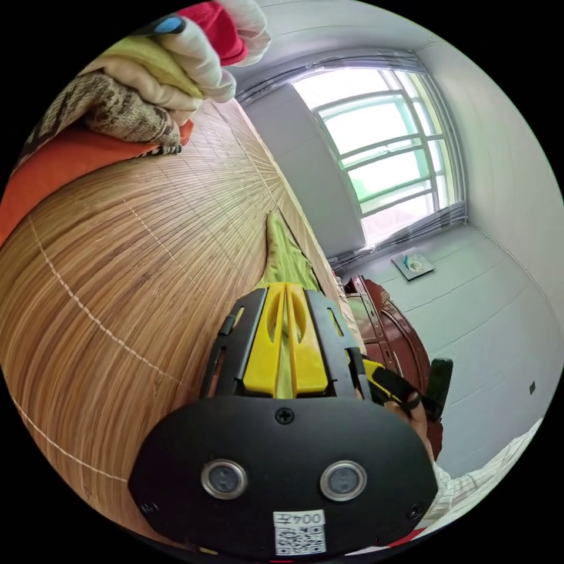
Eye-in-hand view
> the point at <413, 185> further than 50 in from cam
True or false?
true
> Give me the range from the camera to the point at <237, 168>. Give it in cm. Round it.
28 cm
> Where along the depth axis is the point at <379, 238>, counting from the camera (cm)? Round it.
217 cm
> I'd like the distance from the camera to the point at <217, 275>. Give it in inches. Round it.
6 in
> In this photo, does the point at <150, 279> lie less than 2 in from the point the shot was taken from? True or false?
false
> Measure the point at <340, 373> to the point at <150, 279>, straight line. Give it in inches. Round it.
5 in
